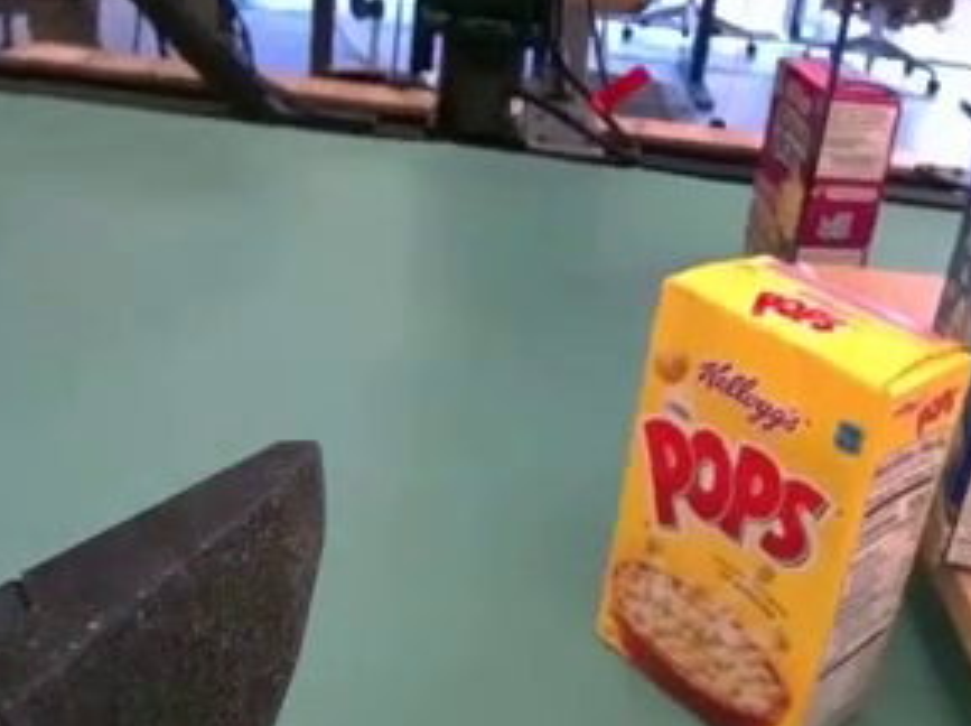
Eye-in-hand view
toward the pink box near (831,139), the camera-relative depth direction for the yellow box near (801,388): farther
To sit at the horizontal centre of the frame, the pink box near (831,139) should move left.
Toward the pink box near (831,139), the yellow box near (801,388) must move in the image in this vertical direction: up.
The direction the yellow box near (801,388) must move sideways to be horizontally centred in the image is left.
